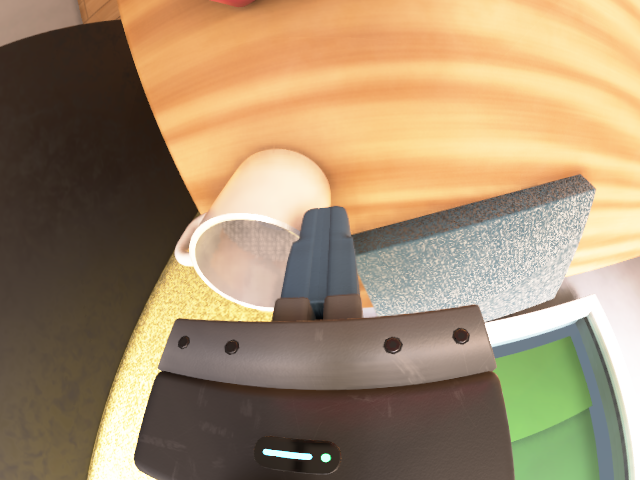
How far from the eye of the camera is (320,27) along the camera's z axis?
0.129 m

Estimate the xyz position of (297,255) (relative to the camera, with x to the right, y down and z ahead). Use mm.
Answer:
(-8, 6, 97)

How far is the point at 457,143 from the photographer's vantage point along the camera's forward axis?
17.7 cm

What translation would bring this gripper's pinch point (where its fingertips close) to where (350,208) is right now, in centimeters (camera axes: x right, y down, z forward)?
(2.2, -2.7, 9.7)

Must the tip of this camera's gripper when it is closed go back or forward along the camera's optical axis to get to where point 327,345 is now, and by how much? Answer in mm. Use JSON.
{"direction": "back", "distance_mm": 70}

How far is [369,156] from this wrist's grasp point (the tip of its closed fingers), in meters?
0.095

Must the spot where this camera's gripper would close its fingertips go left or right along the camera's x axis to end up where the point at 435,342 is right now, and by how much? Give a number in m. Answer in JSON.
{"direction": "right", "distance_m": 0.023}

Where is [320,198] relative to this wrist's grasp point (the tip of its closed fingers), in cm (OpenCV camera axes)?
(-0.5, -2.6, 4.0)

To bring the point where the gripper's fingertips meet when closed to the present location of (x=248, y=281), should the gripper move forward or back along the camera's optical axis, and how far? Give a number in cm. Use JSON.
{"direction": "forward", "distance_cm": 6.4}

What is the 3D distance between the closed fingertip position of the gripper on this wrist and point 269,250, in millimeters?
105

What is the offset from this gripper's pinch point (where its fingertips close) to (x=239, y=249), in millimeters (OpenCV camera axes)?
(-72, 9, 75)

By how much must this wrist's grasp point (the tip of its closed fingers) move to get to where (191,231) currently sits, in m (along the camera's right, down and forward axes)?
(-0.112, -0.005, 0.066)

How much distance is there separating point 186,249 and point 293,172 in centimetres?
10.3

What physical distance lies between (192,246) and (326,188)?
0.344 feet

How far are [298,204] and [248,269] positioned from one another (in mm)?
85

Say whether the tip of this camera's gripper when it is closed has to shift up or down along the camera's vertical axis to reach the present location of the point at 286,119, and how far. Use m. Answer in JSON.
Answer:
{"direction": "up", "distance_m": 0.088}

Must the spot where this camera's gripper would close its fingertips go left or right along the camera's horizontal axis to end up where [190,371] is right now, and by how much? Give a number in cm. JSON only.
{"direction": "left", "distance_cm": 4.2}

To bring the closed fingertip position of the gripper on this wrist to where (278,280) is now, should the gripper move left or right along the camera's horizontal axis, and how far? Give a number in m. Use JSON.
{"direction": "left", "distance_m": 0.038}

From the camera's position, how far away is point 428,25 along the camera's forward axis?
11.9 centimetres

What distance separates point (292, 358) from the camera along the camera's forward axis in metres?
0.060
